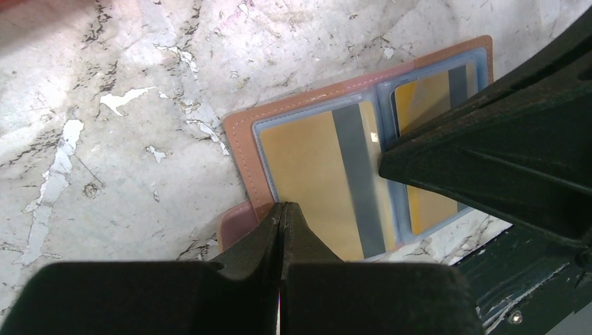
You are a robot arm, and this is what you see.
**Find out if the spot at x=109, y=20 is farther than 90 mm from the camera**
yes

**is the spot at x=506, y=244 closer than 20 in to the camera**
yes

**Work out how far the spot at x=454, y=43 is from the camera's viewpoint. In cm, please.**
17.3 cm

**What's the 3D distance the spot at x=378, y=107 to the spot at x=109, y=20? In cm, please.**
12.5 cm

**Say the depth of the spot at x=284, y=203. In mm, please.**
141 mm

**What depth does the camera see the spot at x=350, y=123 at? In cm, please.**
15.4 cm

